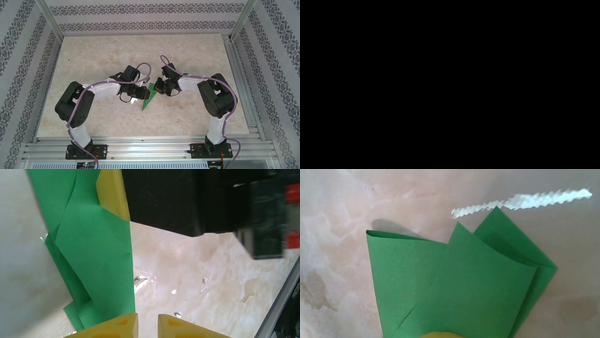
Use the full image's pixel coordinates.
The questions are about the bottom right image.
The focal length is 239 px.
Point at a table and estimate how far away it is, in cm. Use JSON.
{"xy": [320, 178], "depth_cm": 11.0}
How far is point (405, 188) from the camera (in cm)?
8.1
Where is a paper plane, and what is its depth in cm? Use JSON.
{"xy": [453, 281], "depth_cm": 8.0}
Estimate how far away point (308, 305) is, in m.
0.17
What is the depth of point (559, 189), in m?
0.05
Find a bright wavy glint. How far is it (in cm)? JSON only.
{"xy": [519, 203], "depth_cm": 6.0}
